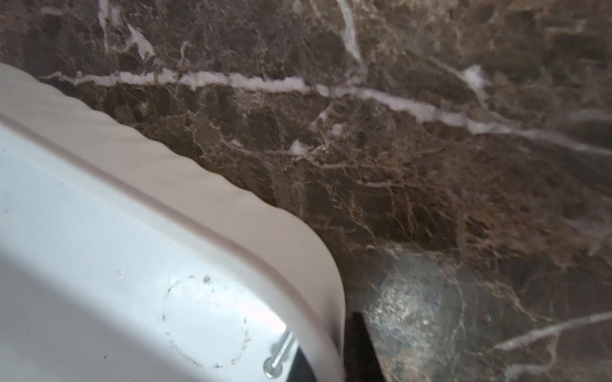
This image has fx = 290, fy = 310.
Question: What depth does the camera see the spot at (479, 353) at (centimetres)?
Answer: 11.6 cm

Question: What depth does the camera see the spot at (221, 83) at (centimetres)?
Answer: 13.4 cm

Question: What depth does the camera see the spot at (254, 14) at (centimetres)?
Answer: 12.0 cm

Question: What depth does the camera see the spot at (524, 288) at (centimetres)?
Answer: 10.4 cm

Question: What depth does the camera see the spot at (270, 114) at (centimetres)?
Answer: 12.8 cm

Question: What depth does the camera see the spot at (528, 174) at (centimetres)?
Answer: 9.4 cm

